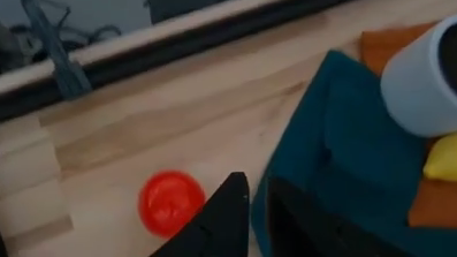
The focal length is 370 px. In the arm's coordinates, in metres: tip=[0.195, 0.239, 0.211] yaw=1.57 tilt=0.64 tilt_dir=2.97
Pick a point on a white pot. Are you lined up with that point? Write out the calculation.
White pot: at (426, 107)
Where the gripper would land if it went straight down: (203, 223)
Offset right in the image ≈ 0.191 m
Offset up in the image ≈ 0.097 m
Image right, in the arm's axes = (cos(yaw), sin(yaw)) = (cos(1.57), sin(1.57)) = (0.001, 1.000)
Image up, in the arm's axes = (-sin(yaw), cos(yaw)) = (-1.000, 0.001)
Move = offset right * image right + offset up * image up = 0.191 * (0.001, 1.000) + 0.097 * (-1.000, 0.001) = (-0.097, 0.191) m
Goal = tip + move = (0.195, 0.239) + (-0.097, 0.191) = (0.098, 0.430) m
Distance to move = sqrt((-0.097)^2 + 0.191^2) = 0.214 m
Lined up (within 0.02 m)? 0.214 >= 0.02, so no
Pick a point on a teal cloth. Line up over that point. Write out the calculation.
Teal cloth: at (348, 156)
Where the gripper would land if it went straight down: (203, 223)
Offset right in the image ≈ 0.130 m
Offset up in the image ≈ 0.059 m
Image right, in the arm's axes = (cos(yaw), sin(yaw)) = (cos(1.57), sin(1.57)) = (0.001, 1.000)
Image up, in the arm's axes = (-sin(yaw), cos(yaw)) = (-1.000, 0.001)
Move = offset right * image right + offset up * image up = 0.130 * (0.001, 1.000) + 0.059 * (-1.000, 0.001) = (-0.059, 0.130) m
Goal = tip + move = (0.195, 0.239) + (-0.059, 0.130) = (0.136, 0.369) m
Distance to move = sqrt((-0.059)^2 + 0.130^2) = 0.143 m
Lined up to begin with (within 0.02 m)? 0.143 >= 0.02, so no
